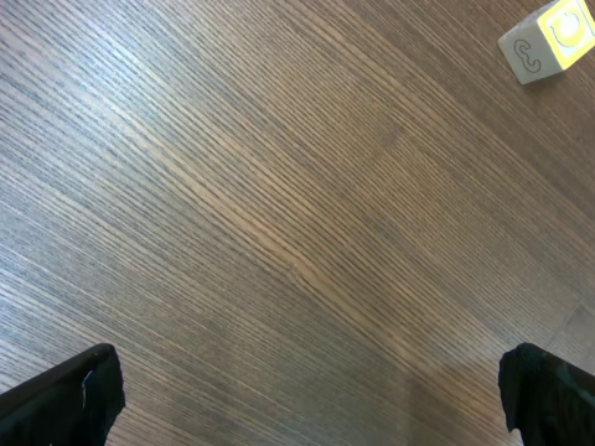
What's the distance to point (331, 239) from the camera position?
8.3 in
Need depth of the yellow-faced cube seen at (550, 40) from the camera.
7.6 in
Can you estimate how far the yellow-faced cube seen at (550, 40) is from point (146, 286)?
9.2 in
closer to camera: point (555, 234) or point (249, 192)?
point (249, 192)
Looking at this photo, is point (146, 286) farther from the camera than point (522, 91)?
no
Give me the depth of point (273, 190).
8.0 in
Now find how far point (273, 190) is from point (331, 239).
1.6 in
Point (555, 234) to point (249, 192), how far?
7.4 in
